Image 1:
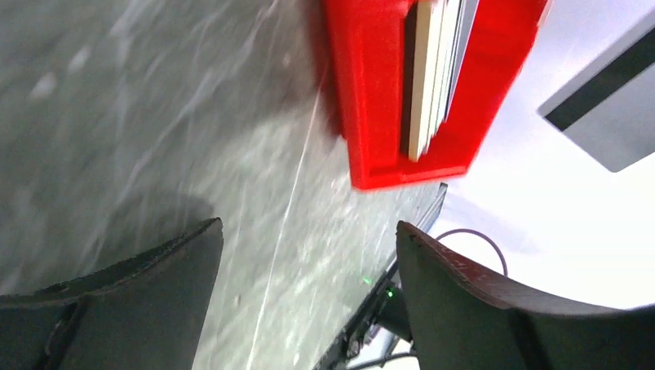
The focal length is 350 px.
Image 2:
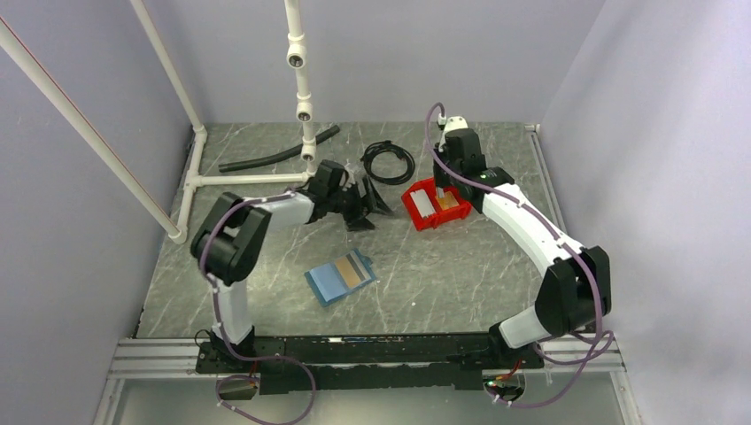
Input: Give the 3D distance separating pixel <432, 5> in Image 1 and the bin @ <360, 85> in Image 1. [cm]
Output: 4.1 centimeters
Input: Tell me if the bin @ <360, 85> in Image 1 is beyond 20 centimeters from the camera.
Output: no
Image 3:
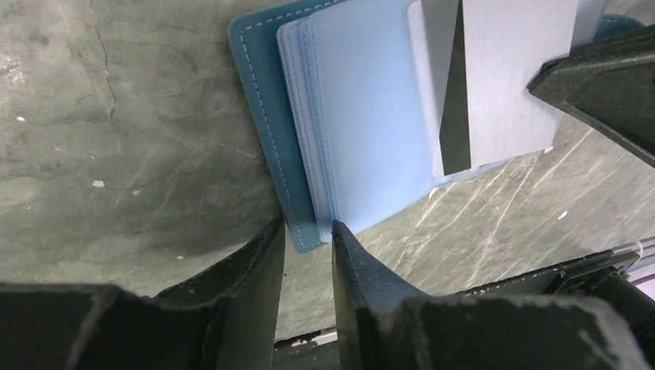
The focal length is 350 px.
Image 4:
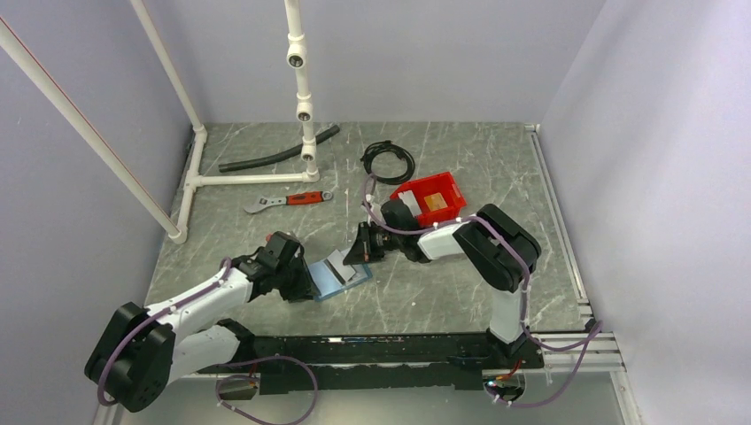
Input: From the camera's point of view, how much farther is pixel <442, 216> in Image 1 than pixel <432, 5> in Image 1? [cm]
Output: 62.3 centimeters
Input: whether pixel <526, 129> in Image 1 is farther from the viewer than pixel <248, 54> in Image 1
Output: yes
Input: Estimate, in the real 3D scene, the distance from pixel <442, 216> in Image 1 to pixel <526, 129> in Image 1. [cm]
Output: 24.9 centimeters
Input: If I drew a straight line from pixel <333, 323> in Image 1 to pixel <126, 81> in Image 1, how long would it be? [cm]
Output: 34.4 centimeters
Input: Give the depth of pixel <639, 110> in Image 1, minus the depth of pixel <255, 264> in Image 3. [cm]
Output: 7.7 centimeters
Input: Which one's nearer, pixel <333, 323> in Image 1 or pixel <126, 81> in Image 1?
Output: pixel <126, 81> in Image 1
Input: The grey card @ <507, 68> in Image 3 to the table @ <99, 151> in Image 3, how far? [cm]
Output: 14.0 centimeters
